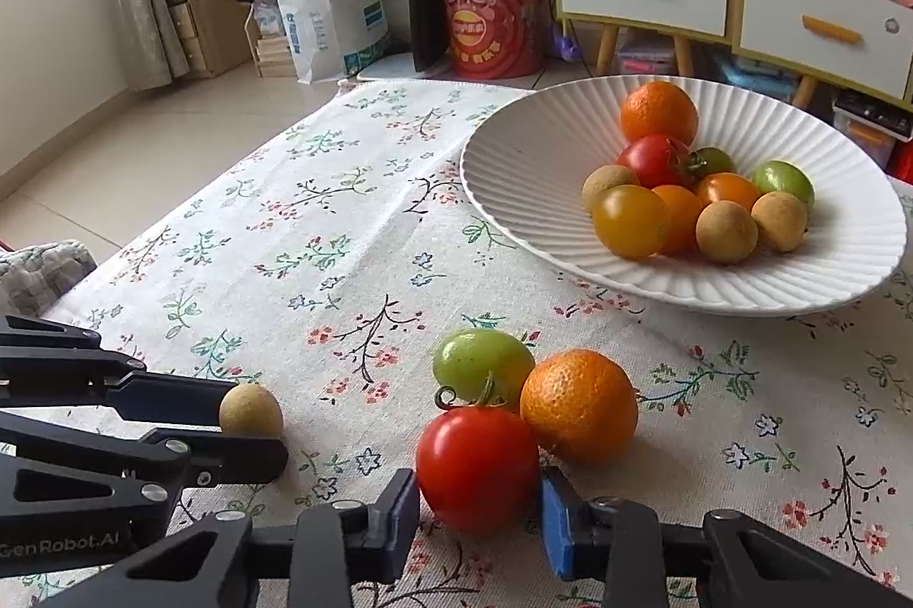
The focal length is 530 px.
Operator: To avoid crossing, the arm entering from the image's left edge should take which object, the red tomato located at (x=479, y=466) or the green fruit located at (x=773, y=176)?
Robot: the red tomato
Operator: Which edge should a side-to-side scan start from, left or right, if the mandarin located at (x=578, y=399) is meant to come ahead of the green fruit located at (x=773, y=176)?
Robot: left
